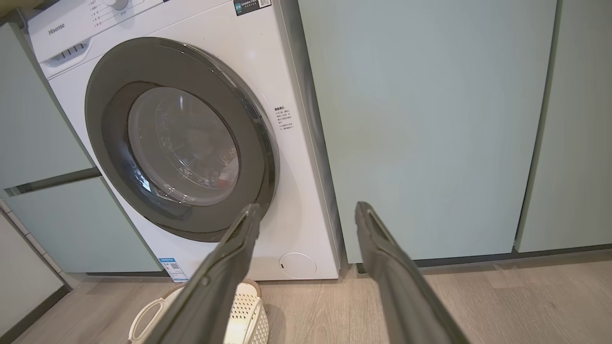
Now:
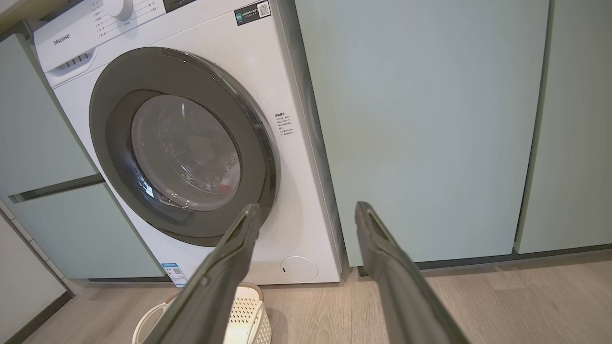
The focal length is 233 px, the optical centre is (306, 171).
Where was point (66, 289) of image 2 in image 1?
[63, 283]
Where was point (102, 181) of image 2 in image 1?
[99, 175]
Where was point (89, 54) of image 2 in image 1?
[84, 44]
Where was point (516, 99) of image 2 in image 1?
[521, 95]
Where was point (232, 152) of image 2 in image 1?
[231, 147]
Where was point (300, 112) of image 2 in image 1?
[301, 106]
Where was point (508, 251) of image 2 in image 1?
[508, 250]
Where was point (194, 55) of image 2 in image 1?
[192, 46]
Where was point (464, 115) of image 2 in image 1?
[468, 112]
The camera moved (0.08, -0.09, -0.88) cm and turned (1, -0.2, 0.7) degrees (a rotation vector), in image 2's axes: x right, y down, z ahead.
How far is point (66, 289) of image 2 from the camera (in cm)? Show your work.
In image 1: (63, 283)
Lens distortion: too large to triangulate
Depth by eye ≈ 94.2 cm
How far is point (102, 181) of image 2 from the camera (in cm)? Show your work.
In image 1: (99, 175)
Lens distortion: too large to triangulate
Depth by eye ≈ 65.9 cm
